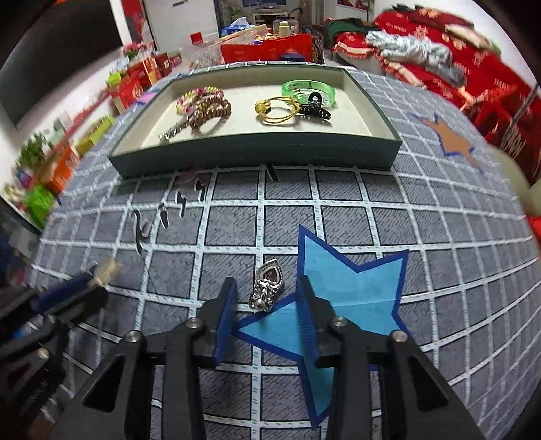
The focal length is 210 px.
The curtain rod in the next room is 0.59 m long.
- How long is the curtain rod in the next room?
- The curtain rod is 0.59 m long.
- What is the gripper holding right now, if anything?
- Nothing
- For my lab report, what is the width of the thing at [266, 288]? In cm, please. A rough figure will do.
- 2 centimeters
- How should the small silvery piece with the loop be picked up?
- Gently, with a light pinch
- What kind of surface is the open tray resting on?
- A dark checked cloth with star shapes
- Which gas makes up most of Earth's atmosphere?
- Nitrogen
